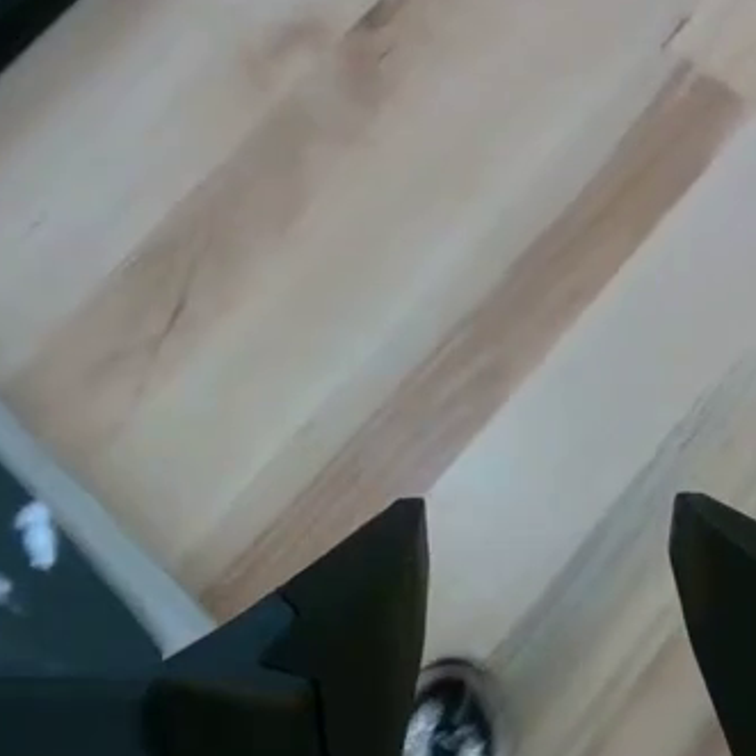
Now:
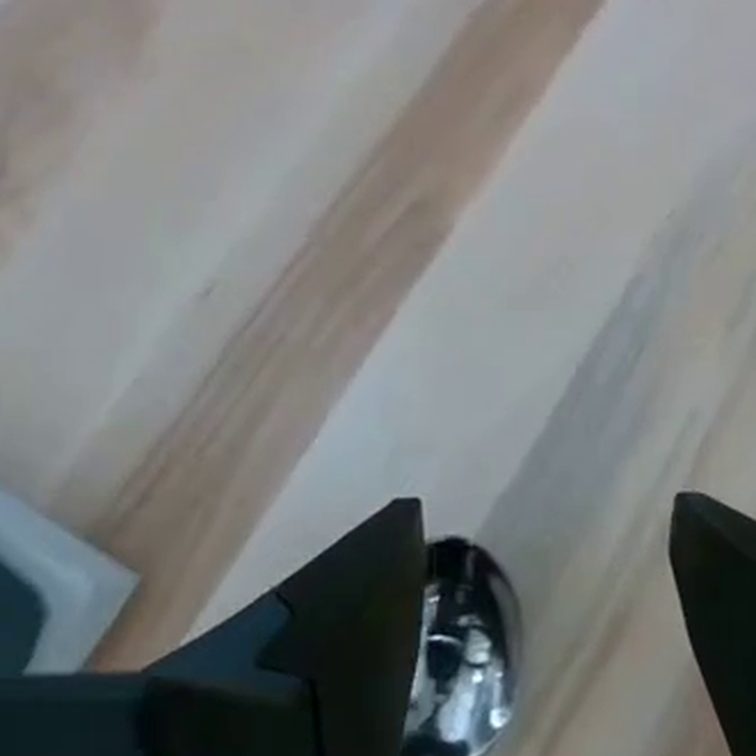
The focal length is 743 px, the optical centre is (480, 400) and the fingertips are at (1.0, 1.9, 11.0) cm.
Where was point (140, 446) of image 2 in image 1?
[248, 537]
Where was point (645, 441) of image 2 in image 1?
[645, 592]
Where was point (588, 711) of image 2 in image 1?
out of view
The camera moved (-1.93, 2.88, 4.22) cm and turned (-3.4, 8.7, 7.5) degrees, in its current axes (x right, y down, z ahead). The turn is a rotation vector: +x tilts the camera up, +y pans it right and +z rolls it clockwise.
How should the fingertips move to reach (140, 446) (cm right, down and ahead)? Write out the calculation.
In image 1: (248, 537)
Lens distortion: small
Without the rotation = (248, 537) rotated by (3.4, -8.7, -7.5) degrees = (139, 537)
Disparity in y = 537 − 446 = 91 px
Pixels from centre = 537 − 400 = 137 px
Depth = (focal length × move down − pixels from centre × move ahead) ÷ disparity = (743 × 2.88 − 137 × 4.22) ÷ 91 = (2139.84 − 578.14) ÷ 91 = 1561.7 ÷ 91 = 17.2 cm
Right of the camera = (x − centre x) × depth ÷ focal length = (140 − 480) × 17.2 ÷ 743 = -7.9 cm
Down from the camera = (y − centre y) × depth ÷ focal length = (446 − 400) × 17.2 ÷ 743 = 1.1 cm
Offset = (right, down, depth) − fingertips = (-7.9, 1.1, 17.2) − (1.0, 1.9, 11.0) = (-8.9, -0.8, 6.2) cm
Would the fingertips close on that exact spot? no
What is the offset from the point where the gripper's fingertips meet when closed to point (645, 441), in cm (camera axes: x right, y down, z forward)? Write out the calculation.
In image 1: (645, 592)
Lens distortion: small
Without the rotation = (645, 592) rotated by (3.4, -8.7, -7.5) degrees = (548, 527)
Disparity in x = 548 − 645 = -97 px
Pixels from centre = 548 − 480 = 68 px
Depth = (focal length × move right − pixels from centre × move ahead) ÷ disparity = (743 × (-1.93) − 68 × 4.22) ÷ (-97) = (-1433.99 − 286.96) ÷ (-97) = -1720.95 ÷ (-97) = 17.7 cm
Right of the camera = (x − centre x) × depth ÷ focal length = (645 − 480) × 17.7 ÷ 743 = 3.9 cm
Down from the camera = (y − centre y) × depth ÷ focal length = (441 − 400) × 17.7 ÷ 743 = 1.0 cm
Offset = (right, down, depth) − fingertips = (3.9, 1.0, 17.7) − (1.0, 1.9, 11.0) = (2.9, -0.9, 6.7) cm
Would the fingertips close on that exact spot? no
